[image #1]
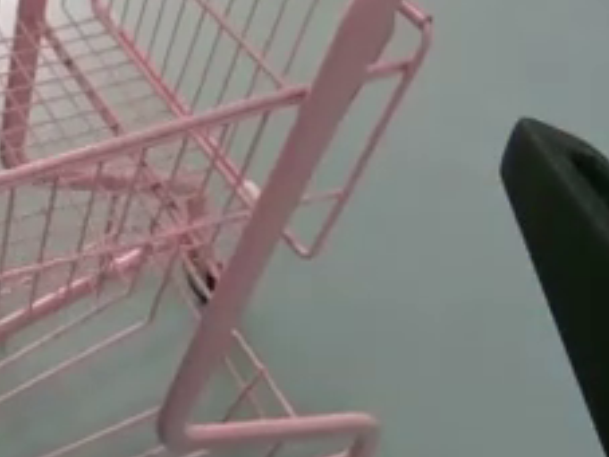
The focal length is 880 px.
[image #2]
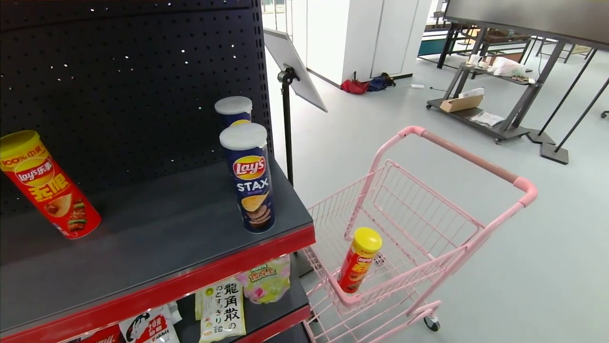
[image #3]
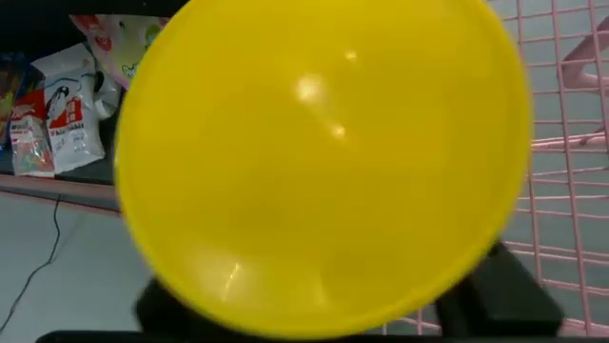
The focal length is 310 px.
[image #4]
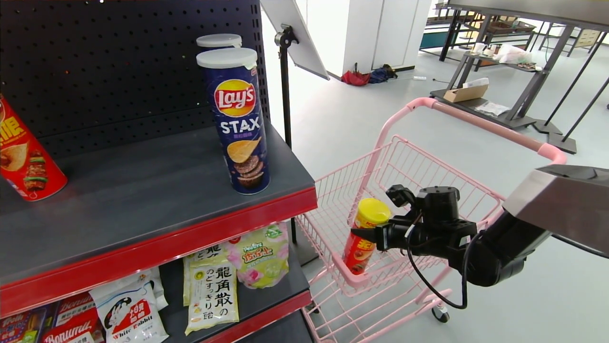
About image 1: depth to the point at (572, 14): 2.01 m
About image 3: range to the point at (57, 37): 0.64 m
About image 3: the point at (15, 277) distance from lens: 1.38 m
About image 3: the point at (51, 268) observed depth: 1.31 m
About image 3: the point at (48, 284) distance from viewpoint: 1.30 m
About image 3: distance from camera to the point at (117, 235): 1.17 m
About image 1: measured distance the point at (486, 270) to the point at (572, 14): 0.77 m
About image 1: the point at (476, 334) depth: 1.42 m
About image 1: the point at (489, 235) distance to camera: 1.54 m
